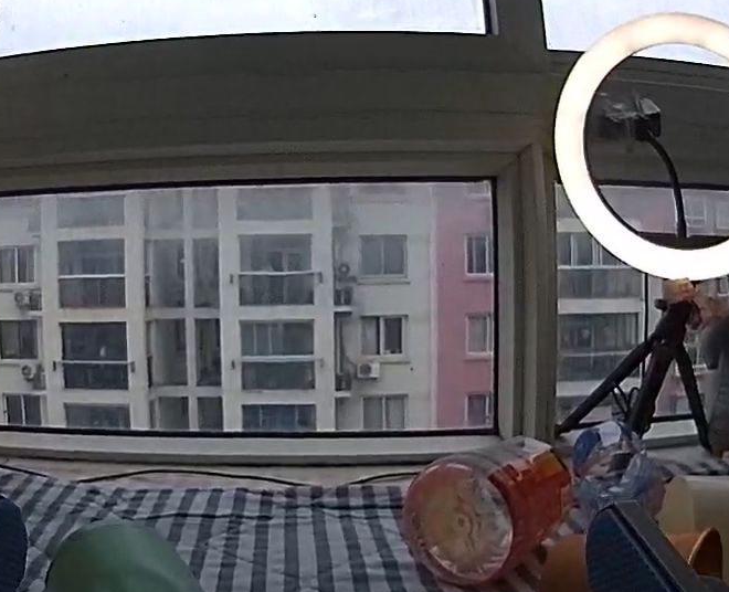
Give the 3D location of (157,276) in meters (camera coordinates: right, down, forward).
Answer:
(-0.229, -0.022, 0.731)

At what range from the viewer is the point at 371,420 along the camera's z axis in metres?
0.75

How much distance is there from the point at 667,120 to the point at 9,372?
0.81 m

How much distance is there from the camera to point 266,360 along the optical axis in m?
0.74

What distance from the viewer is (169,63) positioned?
0.67m

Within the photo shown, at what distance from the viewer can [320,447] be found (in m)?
0.72

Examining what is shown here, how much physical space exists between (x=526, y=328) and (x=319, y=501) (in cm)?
29.8

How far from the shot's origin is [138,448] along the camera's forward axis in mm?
699

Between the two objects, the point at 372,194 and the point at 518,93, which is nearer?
the point at 518,93

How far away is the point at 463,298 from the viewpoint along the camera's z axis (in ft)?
2.46

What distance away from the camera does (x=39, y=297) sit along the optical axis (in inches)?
28.53

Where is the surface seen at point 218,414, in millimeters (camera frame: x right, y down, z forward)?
(-163, 133, 743)

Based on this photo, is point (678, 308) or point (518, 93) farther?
point (518, 93)

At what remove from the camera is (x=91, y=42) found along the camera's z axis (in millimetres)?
685

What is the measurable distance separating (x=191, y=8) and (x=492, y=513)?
60.3 cm

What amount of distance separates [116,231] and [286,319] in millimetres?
217

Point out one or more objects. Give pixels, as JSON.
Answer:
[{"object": "clear orange-labelled jar", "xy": [482, 522]}]

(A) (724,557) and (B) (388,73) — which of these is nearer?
(A) (724,557)
